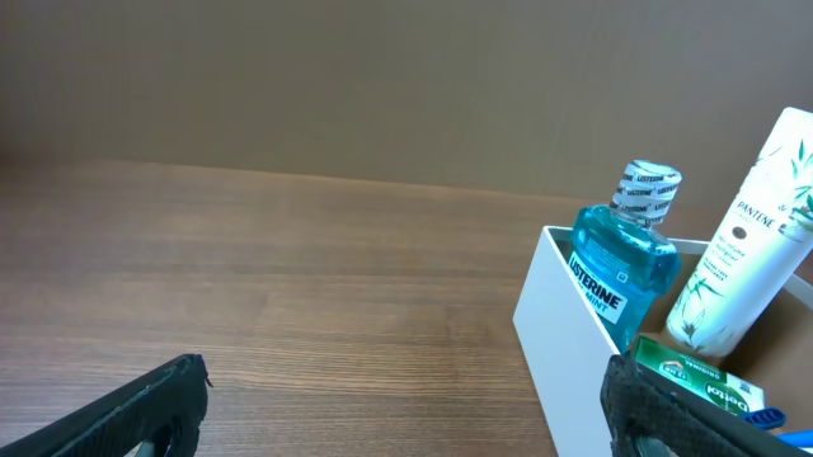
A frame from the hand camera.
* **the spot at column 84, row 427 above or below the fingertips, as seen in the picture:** below
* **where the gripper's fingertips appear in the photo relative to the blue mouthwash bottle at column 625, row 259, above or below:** below
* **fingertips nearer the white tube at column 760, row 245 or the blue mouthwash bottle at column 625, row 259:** blue mouthwash bottle
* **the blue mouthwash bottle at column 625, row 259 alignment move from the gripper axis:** 13.8 cm right, 5.8 cm down
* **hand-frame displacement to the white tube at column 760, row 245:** 24.5 cm right, 6.2 cm down, 17.9 cm forward
